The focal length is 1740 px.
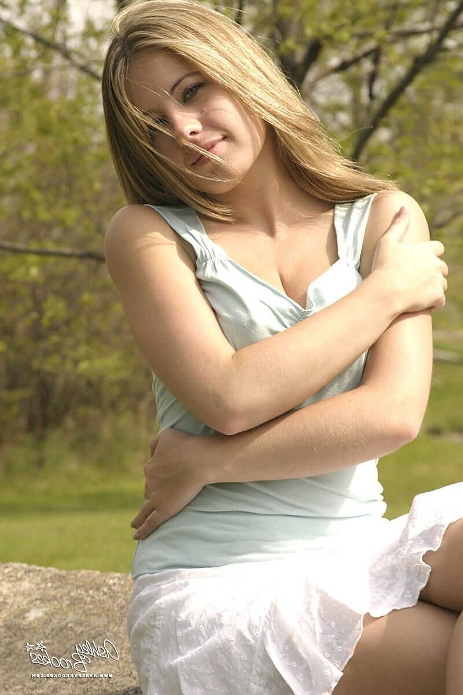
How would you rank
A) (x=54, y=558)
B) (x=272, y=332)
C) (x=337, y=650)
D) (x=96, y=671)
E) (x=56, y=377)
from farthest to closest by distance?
(x=56, y=377) → (x=54, y=558) → (x=96, y=671) → (x=272, y=332) → (x=337, y=650)

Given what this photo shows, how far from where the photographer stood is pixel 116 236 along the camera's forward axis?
3937 millimetres

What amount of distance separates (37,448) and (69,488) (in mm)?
955

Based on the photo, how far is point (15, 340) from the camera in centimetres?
1858

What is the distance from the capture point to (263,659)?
308 centimetres

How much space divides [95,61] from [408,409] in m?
9.65

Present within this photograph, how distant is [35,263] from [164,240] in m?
9.47

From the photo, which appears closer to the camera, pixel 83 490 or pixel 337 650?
pixel 337 650

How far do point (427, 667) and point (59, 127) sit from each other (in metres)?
11.0

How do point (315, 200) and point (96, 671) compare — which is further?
point (96, 671)

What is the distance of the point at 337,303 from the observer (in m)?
3.58

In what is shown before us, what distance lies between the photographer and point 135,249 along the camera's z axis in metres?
3.83

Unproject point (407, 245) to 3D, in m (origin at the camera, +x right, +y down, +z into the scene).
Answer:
(0.39, -0.23, 3.87)

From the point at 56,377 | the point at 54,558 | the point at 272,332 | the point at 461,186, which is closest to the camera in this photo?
the point at 272,332

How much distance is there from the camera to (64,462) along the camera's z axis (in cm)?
1848

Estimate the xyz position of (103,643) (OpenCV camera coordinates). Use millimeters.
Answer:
(-402, 928, 5457)

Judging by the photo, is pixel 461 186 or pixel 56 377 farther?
pixel 56 377

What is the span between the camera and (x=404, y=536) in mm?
3260

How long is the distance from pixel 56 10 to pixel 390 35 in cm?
251

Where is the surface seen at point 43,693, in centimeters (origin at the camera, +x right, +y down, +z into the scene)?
(-52, 96, 483)

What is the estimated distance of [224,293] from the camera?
374 centimetres

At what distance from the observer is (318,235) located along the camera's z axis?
4141mm

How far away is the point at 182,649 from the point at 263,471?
1.35ft
